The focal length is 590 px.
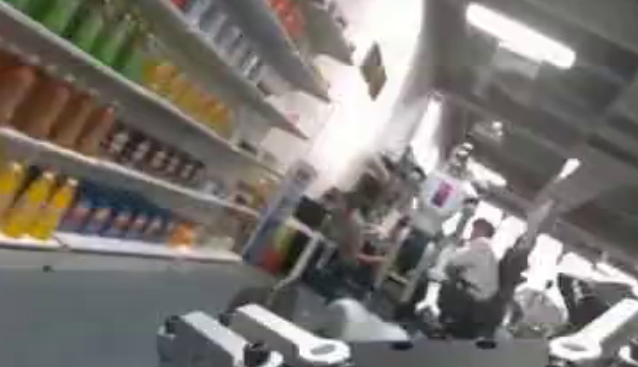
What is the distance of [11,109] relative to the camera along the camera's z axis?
1722 millimetres

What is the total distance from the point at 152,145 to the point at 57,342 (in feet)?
3.669

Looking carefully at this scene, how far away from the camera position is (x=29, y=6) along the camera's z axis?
158.3 centimetres

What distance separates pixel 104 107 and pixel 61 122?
17.5cm

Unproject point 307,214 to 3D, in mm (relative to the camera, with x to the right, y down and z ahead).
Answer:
(-88, 287, 5686)

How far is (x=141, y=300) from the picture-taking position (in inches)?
107.20

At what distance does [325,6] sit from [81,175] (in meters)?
1.611

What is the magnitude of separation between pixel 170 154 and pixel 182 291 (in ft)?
2.544

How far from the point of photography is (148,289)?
116.88 inches

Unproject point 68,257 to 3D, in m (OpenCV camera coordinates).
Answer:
(-0.954, 0.280, 2.463)

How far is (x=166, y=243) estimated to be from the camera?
3.474m

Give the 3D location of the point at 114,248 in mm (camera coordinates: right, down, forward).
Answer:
(-880, 279, 2766)

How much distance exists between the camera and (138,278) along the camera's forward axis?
3045 mm

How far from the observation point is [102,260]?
2.734 meters

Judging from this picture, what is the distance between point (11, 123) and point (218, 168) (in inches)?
81.36

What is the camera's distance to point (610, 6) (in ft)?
14.697

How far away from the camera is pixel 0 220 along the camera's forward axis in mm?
1992

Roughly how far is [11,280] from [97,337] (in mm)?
342
